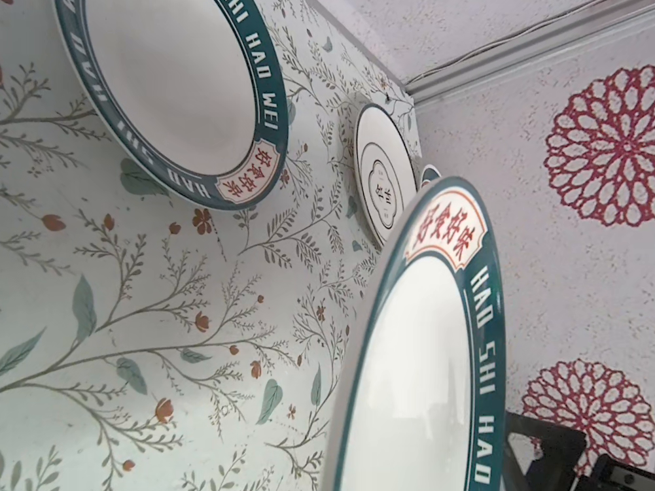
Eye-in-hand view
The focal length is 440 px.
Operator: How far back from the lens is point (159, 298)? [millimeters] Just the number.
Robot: 240
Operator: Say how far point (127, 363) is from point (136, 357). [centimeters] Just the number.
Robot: 0.6
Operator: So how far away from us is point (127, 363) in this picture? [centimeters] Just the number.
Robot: 21.6
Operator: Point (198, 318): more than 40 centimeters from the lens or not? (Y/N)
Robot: N
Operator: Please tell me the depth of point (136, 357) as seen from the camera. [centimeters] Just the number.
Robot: 22.1
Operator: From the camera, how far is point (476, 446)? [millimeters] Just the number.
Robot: 206
